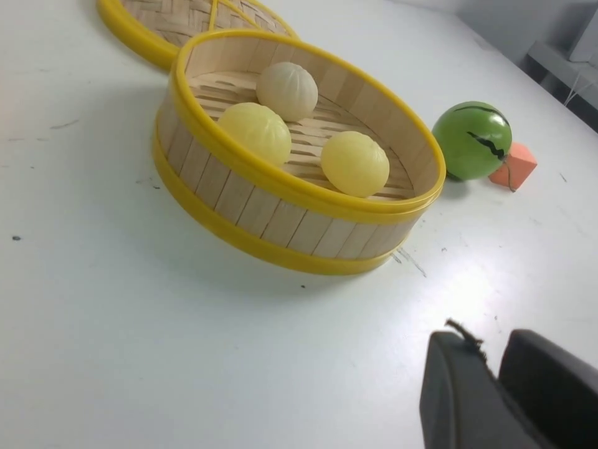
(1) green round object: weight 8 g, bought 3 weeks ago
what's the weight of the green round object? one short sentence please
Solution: the green round object weighs 8 g.
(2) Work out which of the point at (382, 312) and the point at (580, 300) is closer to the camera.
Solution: The point at (382, 312)
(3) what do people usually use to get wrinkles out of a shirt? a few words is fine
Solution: a clothes iron
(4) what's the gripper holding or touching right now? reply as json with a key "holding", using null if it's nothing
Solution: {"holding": null}
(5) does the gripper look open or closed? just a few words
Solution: mostly closed
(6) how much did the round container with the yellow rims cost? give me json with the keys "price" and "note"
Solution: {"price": null, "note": "can't tell the price from a photo"}
